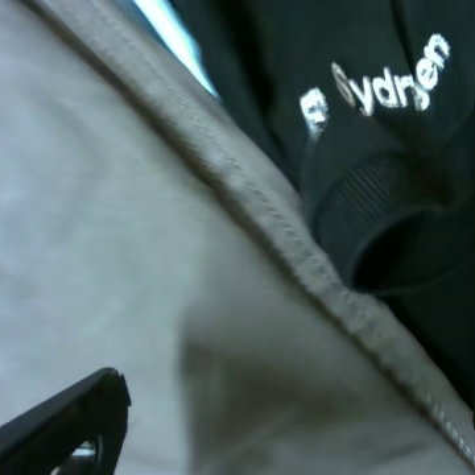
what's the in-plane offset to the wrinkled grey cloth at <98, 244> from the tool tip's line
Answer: left: 5.9 cm and up: 1.7 cm
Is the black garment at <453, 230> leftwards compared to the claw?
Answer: no
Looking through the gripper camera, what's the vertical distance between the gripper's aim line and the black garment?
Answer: up: 2.6 cm
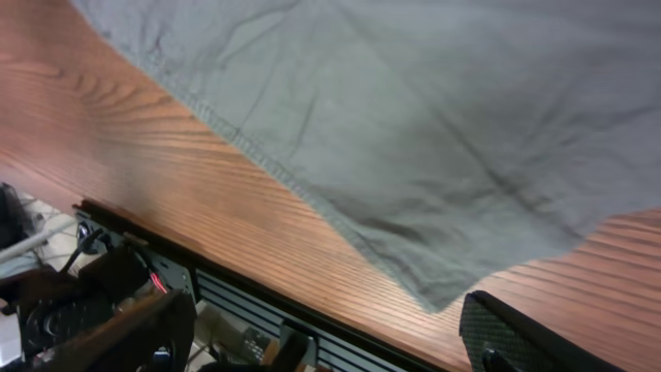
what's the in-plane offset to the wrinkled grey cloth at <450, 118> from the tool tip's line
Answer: right: 7.8 cm and up: 2.1 cm
